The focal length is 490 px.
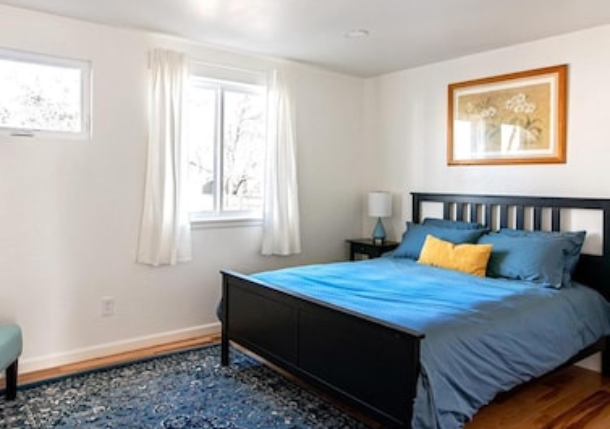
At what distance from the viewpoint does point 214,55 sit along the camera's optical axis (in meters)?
4.08

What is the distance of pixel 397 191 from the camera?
5056 mm

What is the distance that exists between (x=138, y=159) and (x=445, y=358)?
2.61 metres

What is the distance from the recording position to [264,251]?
4.47 meters

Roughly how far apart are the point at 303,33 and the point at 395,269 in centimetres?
194

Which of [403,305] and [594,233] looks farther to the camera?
[594,233]

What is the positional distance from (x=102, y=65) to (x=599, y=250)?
3.84m

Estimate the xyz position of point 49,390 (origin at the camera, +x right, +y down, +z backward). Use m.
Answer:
(-1.59, 1.09, -2.98)

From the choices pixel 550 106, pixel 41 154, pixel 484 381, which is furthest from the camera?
pixel 550 106

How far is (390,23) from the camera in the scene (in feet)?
11.4

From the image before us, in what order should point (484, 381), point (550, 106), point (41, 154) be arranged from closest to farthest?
1. point (484, 381)
2. point (41, 154)
3. point (550, 106)

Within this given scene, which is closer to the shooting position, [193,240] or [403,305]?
[403,305]

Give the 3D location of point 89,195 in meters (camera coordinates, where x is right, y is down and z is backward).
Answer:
(-1.58, -0.14, -3.50)

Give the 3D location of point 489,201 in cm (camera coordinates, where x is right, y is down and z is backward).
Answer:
(154, -11, -424)

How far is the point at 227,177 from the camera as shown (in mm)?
4330

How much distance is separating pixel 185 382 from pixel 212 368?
11.2 inches

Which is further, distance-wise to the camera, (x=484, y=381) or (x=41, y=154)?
(x=41, y=154)

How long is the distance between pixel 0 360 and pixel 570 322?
326cm

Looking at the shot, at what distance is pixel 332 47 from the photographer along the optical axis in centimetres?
410

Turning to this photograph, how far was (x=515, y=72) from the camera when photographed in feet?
13.4

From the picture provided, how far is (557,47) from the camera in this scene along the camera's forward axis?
384 cm

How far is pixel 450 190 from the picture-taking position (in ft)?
15.0

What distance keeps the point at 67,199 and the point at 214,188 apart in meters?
1.24
